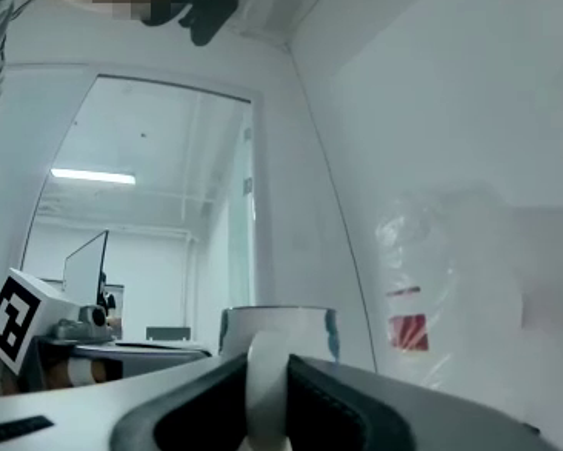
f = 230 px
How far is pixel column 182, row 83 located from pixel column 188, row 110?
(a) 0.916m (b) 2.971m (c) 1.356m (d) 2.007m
d
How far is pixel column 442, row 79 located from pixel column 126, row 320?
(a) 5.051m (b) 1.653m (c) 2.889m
a
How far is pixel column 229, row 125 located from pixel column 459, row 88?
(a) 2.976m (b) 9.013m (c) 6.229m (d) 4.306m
a
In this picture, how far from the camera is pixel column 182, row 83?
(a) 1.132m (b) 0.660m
a
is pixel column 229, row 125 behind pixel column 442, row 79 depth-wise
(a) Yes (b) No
a
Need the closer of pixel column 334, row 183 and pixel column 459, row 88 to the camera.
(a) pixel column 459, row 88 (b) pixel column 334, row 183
a
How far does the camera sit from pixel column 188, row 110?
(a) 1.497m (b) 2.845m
b
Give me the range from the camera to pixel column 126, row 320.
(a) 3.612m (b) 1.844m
a
